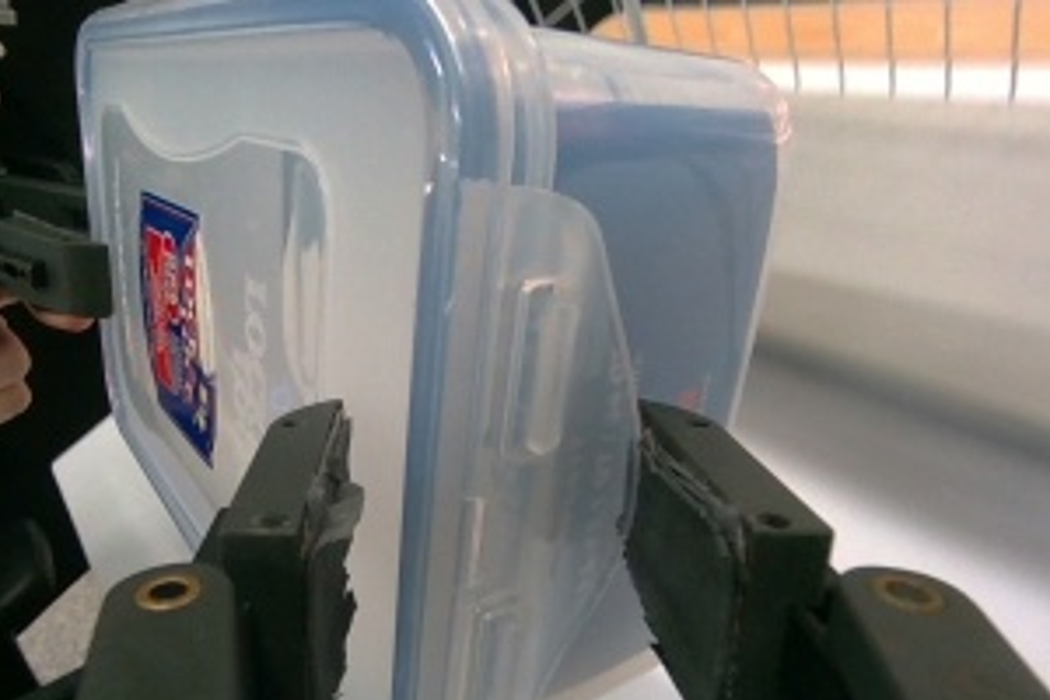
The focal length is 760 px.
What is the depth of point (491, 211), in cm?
8.1
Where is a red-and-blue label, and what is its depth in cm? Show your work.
Location: (173, 278)
Edges: (165, 202), (189, 442)
Apparent size = √((189 - 165)² + (442 - 202)²) = 241 px
Physical size ≈ 6.6 cm
Depth = focal length · physical size / apparent size = 760 · 6.6 / 241 = 20.8 cm
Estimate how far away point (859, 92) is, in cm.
38.9
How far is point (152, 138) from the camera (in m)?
0.20
